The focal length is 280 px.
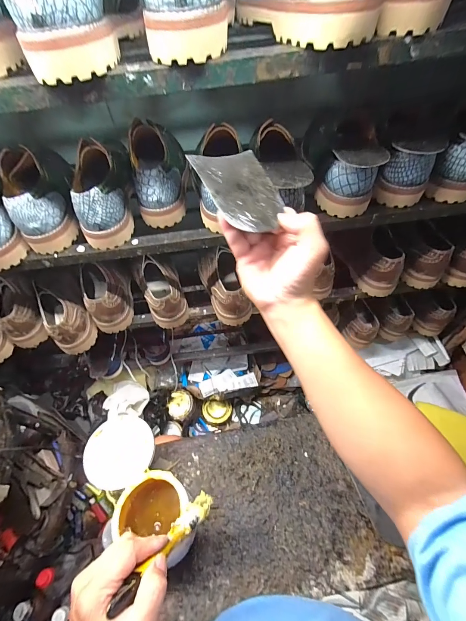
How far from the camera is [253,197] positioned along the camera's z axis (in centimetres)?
30.7

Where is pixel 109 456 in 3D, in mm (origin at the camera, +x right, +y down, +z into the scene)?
(-198, 233, 447)

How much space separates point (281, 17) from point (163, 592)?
594mm

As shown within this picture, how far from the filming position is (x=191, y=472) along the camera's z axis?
19.58 inches

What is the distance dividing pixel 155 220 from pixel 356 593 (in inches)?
24.80

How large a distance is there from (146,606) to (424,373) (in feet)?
3.210

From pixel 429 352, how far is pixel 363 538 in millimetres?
655

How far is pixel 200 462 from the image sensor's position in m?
0.508

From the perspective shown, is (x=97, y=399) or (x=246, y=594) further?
(x=97, y=399)

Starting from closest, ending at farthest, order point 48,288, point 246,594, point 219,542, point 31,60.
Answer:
point 31,60
point 246,594
point 219,542
point 48,288

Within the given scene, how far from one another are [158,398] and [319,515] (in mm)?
658

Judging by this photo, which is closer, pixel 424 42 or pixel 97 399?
pixel 424 42

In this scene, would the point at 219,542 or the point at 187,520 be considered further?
the point at 219,542

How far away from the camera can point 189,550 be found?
1.367 ft

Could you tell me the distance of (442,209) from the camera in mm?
487

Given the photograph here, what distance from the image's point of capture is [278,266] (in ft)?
1.009

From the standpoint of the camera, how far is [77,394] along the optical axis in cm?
89.9

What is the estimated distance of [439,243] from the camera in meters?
0.607

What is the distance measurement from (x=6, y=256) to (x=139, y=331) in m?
0.427

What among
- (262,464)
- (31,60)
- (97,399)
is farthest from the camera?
(97,399)

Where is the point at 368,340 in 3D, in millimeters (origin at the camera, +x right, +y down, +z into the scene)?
(383, 86, 792)

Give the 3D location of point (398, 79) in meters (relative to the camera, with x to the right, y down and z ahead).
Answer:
(0.362, -0.505, 0.610)

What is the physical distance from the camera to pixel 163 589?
0.254 metres
